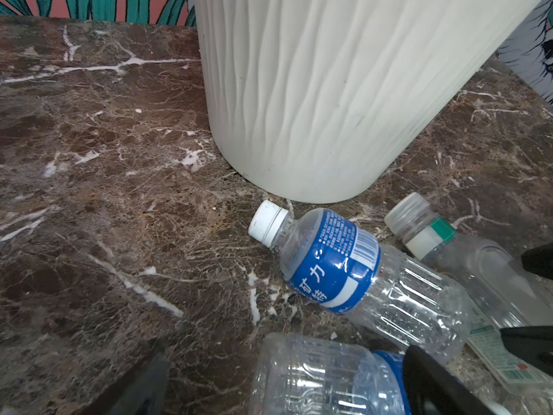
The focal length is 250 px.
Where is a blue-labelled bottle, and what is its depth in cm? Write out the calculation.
Location: (356, 275)
Endpoints: (340, 313), (379, 244)
Size in pixels = √((379 − 340)² + (313 − 244)²) = 79 px
Actual size ≈ 5.2 cm
Depth = focal length × actual size ÷ size in pixels = 250 × 5.2 ÷ 79 = 16.5 cm
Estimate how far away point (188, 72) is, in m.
0.32
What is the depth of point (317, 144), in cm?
18.5
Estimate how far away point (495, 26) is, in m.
0.13
